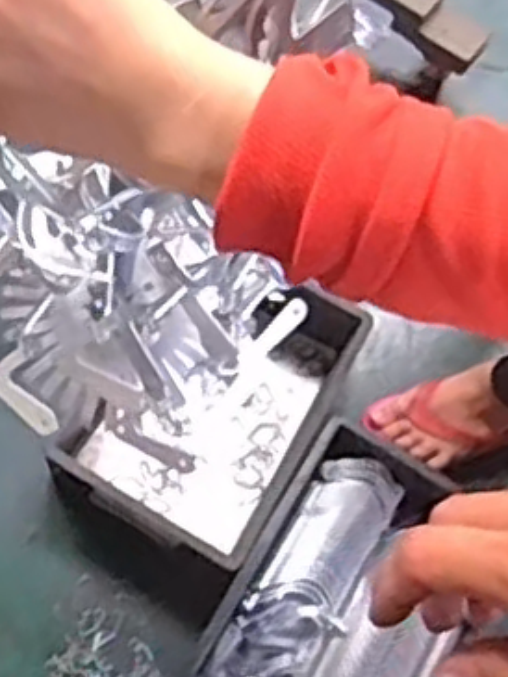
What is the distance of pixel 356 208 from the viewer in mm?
344

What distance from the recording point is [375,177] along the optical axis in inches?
13.49

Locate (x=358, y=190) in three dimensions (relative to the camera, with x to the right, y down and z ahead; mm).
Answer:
(32, -46, 343)

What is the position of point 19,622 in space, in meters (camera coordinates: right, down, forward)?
(-0.267, 0.318, 1.274)

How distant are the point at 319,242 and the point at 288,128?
3.8 cm

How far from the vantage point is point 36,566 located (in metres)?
1.29

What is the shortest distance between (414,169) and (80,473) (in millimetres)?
961

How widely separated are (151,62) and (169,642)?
1045 mm

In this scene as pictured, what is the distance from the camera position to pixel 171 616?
1.31 meters

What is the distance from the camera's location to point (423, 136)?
347 mm

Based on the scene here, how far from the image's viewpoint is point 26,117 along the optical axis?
35.0cm

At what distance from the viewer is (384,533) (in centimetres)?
130.2

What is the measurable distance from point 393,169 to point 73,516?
1.03 meters

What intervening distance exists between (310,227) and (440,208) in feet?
0.13

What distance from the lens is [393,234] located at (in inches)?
13.62

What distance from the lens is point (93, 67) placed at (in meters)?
0.34

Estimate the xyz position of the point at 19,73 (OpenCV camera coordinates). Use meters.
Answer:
(-0.075, -0.085, 0.341)
